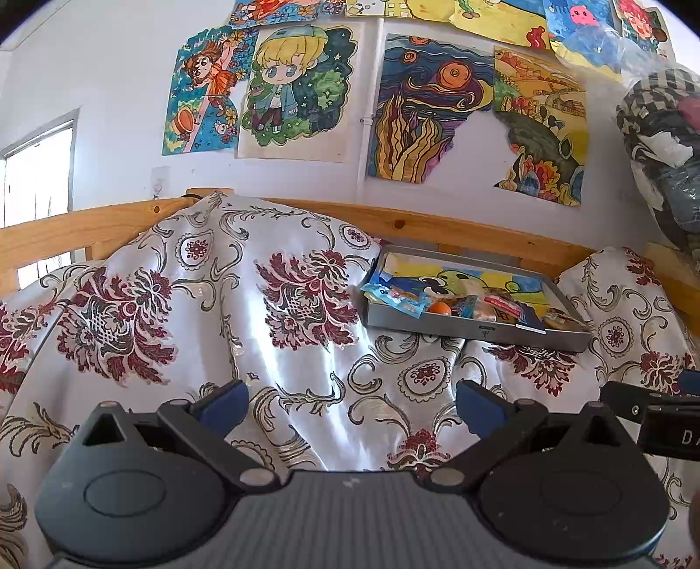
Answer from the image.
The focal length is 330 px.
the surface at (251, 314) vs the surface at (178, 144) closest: surface at (251, 314)
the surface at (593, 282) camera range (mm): 502
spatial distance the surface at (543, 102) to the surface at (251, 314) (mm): 786
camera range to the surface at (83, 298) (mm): 248
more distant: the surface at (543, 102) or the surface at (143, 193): surface at (143, 193)
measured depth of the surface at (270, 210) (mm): 524
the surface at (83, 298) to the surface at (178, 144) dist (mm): 650
